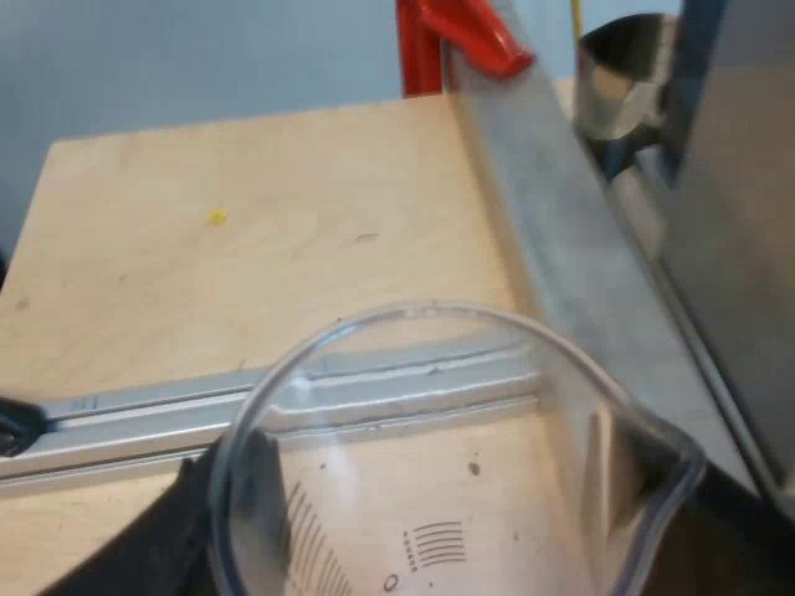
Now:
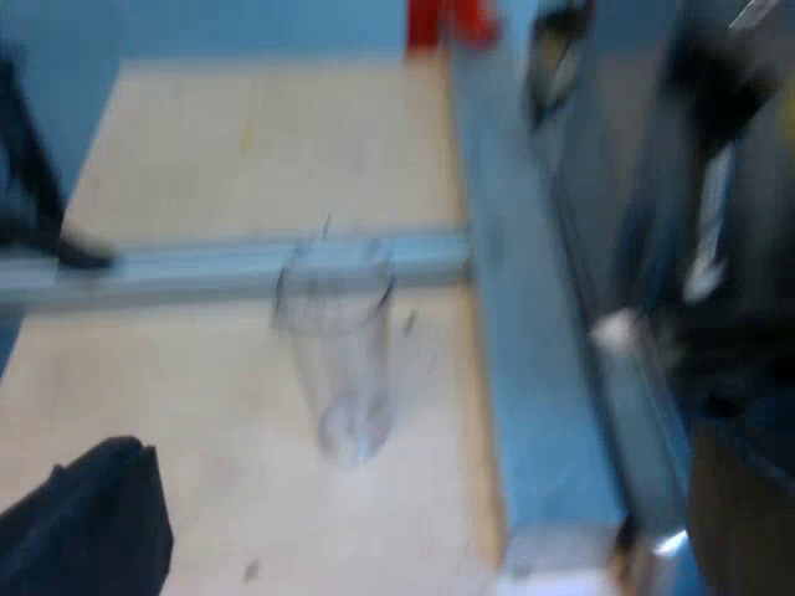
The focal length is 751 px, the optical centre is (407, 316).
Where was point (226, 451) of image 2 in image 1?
out of view
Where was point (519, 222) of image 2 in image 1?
[613, 322]
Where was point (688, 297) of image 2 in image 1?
out of view
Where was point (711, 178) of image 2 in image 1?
out of view
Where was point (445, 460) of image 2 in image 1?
out of view
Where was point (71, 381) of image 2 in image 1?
out of view
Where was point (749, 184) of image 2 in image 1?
out of view
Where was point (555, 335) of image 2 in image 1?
hidden
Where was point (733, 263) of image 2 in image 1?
out of view
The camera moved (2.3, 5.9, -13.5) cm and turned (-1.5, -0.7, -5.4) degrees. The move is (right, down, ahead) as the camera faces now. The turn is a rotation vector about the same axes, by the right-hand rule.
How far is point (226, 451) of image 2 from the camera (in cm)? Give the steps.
Same point in image 1: out of view, so can't triangulate
Estimated depth ~ 41.8 cm
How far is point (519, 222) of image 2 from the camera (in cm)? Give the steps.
Same point in image 1: (613, 322)
Lens distortion: small
Corrected for the turn = (613, 322) rotated by (1.5, 0.7, 5.4) degrees = (622, 322)
Parallax in x = 622 - 519 = 103 px
Pixels from centre = 622 - 407 = 215 px
Depth = (focal length * move right - pixels from centre * move ahead) / parallax = (751 * 2.3 - 215 * (-13.5)) / 103 = (1727.3 - (-2902.5)) / 103 = 4629.8 / 103 = 44.9 cm
